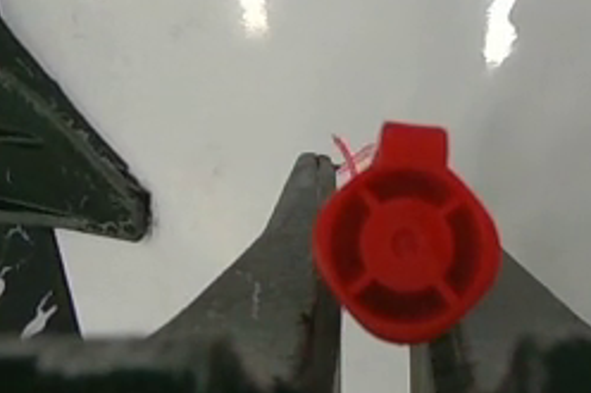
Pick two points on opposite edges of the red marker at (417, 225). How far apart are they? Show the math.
Actual size ≈ 1.4 cm
Edge pixels: (341, 303), (462, 181)
Apparent size = √((462 - 341)² + (303 - 181)²) = 172 px
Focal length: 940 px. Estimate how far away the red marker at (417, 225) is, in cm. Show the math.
Depth = focal length × actual size / apparent size = 940 × 1.4 / 172 = 7.7 cm
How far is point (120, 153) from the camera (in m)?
0.25
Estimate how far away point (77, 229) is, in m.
0.25
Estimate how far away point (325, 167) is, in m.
0.14
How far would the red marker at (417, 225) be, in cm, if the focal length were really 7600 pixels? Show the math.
Depth = focal length × actual size / apparent size = 7600 × 1.4 / 172 = 61.9 cm
